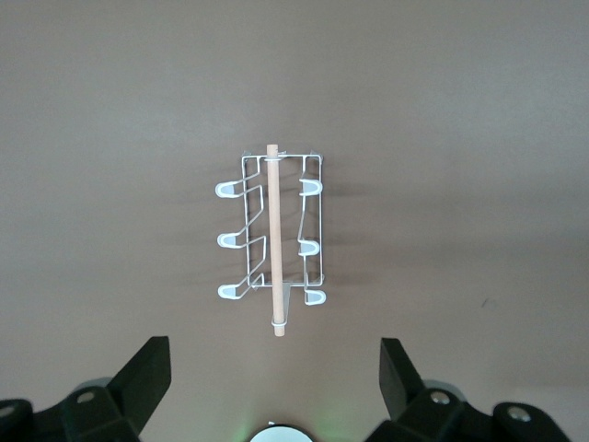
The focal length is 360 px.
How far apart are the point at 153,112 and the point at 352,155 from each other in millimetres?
341

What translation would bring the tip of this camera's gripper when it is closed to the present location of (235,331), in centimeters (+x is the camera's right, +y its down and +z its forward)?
(-10.7, 13.7, 50.5)

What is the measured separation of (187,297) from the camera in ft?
2.161

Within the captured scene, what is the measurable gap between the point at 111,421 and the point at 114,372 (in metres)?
0.720

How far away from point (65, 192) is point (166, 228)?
187 millimetres

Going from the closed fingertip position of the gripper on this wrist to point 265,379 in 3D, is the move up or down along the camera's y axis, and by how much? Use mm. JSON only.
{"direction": "down", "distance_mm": 237}

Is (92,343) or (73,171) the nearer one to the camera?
(73,171)

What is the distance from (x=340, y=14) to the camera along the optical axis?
0.559 meters

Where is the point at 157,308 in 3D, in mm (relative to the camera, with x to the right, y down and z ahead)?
(-261, 155, 664)

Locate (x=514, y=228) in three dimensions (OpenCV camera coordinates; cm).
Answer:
(37.9, 0.7, 61.7)

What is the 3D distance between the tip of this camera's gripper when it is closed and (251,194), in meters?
0.472

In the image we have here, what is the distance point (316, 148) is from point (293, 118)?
63 mm

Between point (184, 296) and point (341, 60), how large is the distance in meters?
0.493

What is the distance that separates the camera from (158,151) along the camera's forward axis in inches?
23.94

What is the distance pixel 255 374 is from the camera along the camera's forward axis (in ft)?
2.250

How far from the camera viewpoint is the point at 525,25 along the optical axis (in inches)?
21.83

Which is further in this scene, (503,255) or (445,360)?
(445,360)

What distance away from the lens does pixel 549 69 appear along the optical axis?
0.566m

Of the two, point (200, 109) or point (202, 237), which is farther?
point (202, 237)

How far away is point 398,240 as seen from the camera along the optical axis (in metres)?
0.626

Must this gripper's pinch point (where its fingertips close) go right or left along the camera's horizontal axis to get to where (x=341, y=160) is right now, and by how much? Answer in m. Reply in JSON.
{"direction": "right", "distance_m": 0.085}

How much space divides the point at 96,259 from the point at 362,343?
516 millimetres

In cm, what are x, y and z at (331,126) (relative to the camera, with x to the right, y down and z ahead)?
(5.7, -16.3, 59.2)

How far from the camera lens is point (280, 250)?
45.5 centimetres

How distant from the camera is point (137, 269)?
650mm
